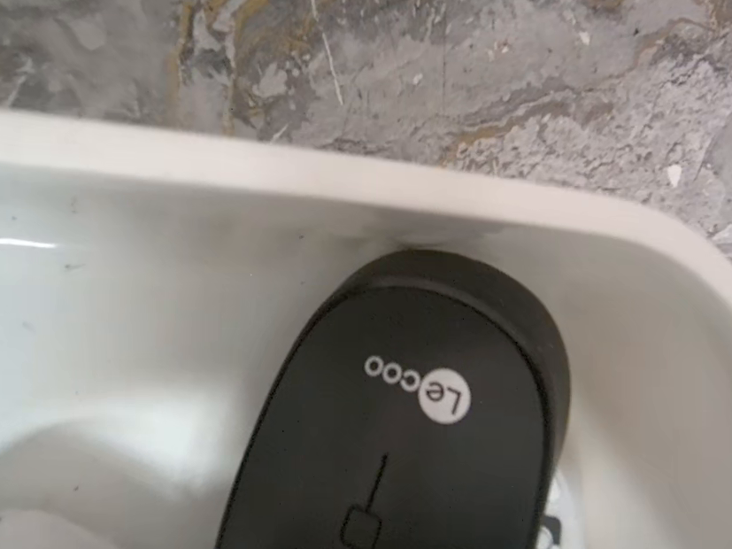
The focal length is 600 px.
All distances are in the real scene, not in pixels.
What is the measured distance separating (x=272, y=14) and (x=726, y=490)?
0.454 feet

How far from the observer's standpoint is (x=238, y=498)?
0.117 metres

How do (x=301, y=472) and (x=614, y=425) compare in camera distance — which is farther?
(x=614, y=425)

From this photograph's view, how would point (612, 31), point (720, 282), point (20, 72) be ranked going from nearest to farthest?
point (720, 282) < point (20, 72) < point (612, 31)

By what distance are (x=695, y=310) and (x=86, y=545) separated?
0.417ft

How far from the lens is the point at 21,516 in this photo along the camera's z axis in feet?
0.390

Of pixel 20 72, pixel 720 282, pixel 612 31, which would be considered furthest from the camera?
pixel 612 31

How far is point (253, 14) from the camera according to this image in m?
0.140

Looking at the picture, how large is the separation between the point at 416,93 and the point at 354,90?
1.6 centimetres

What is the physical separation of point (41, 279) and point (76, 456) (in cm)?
3.9

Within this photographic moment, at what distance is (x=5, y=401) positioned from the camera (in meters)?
0.130

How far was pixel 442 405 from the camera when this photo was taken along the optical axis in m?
0.112

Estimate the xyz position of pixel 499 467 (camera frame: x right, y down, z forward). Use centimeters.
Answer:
(2.5, 3.4, 11.2)

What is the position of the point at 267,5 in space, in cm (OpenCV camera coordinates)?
(-2.4, -6.0, 14.0)

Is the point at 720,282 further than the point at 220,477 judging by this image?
No

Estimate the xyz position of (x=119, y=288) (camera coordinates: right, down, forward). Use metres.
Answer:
(-0.057, 0.003, 0.135)

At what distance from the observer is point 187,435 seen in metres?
0.143

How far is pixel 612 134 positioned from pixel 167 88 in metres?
0.120

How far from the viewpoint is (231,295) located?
143mm

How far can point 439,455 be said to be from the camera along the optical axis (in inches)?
4.39

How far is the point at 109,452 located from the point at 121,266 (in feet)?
0.134

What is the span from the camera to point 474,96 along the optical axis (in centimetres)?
15.7

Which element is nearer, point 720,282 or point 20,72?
point 720,282
